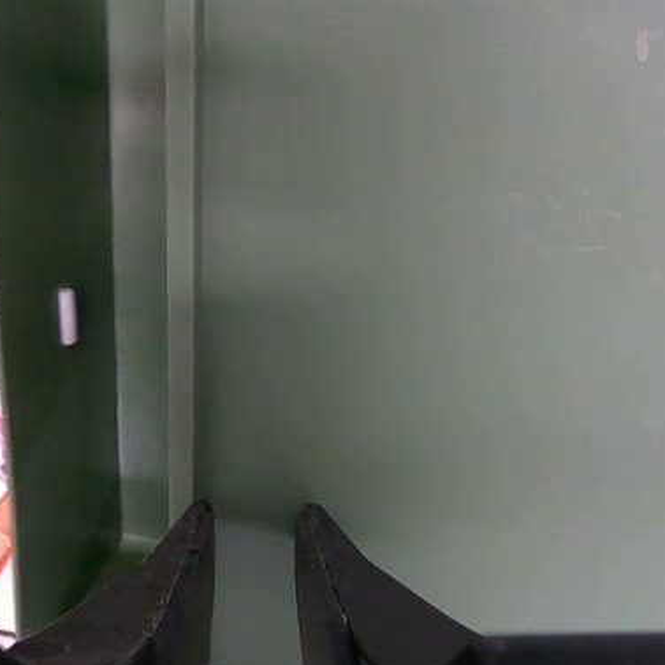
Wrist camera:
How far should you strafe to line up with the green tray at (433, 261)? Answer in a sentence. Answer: Centering the tool tip on the green tray calls for a sideways translation of 33 mm right.
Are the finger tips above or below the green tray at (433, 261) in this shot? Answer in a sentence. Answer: The finger tips appear below the green tray at (433, 261) in the shot.
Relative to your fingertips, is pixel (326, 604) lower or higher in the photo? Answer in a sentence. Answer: Pixel (326, 604) is lower in the photo.
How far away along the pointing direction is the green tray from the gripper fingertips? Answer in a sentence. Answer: The forward distance from the fingertips along the gripper's pointing direction to the green tray is 23 mm.
